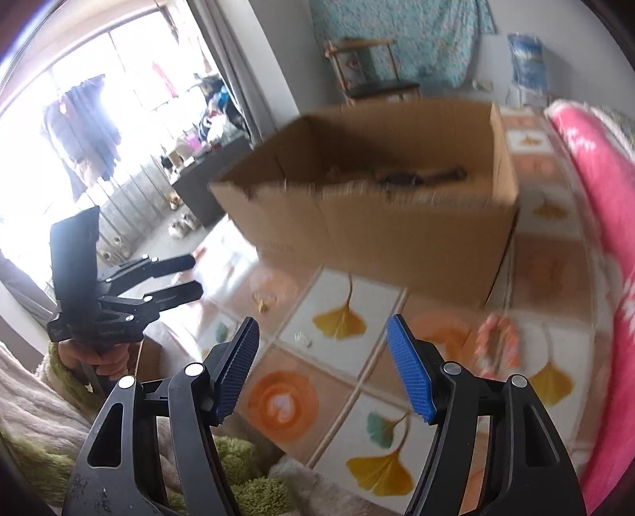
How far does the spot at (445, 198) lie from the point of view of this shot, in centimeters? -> 11.7 cm
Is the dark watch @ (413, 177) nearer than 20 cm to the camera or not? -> no
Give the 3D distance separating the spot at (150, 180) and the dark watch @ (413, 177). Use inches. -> 100.1 in
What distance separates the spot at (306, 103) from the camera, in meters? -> 1.504 m
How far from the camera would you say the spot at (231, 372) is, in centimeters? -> 7.7 cm
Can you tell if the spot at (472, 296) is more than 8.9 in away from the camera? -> no
